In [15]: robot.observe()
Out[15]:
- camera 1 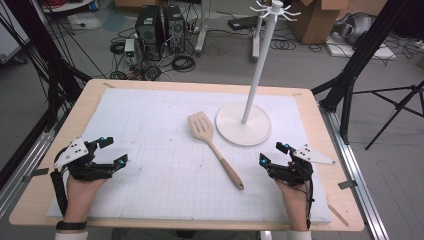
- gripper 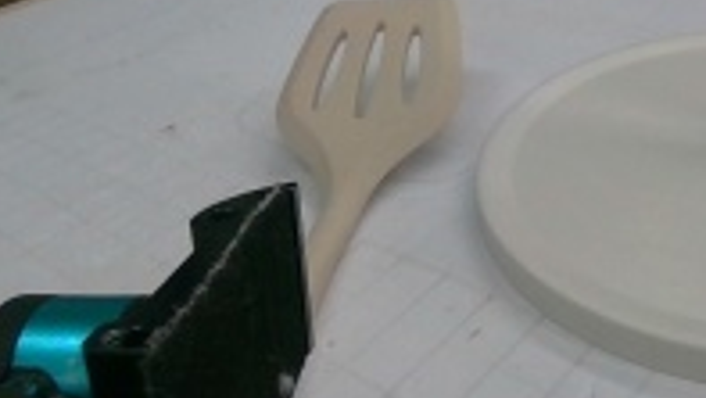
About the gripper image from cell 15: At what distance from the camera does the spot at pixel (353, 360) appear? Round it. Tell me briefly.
Roughly 24 cm from the viewpoint.
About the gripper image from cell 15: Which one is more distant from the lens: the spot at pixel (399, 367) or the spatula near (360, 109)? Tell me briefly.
The spatula near (360, 109), by depth.
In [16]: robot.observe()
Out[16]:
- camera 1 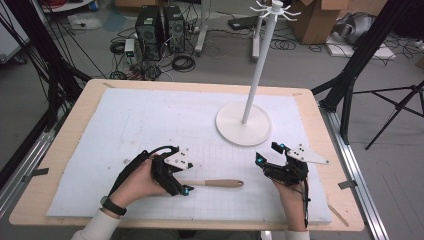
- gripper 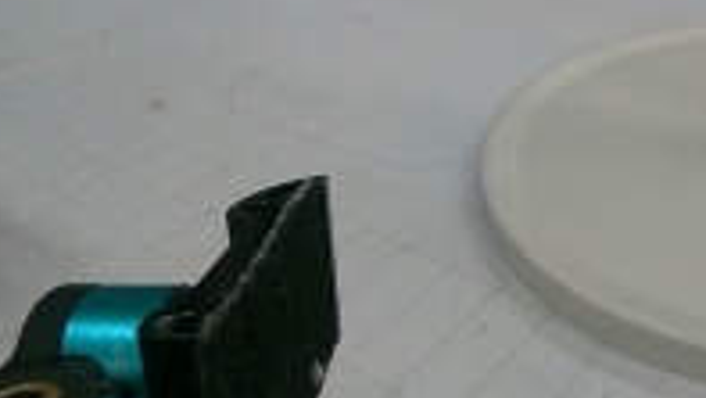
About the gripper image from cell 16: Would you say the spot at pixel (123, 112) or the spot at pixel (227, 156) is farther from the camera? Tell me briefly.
That would be the spot at pixel (123, 112).
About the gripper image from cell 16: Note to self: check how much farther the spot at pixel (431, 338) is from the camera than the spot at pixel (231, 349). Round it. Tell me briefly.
Approximately 15 cm.
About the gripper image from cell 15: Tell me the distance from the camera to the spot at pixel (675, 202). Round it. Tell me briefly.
Close to 24 cm.
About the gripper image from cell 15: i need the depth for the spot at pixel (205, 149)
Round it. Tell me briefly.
Around 38 cm.
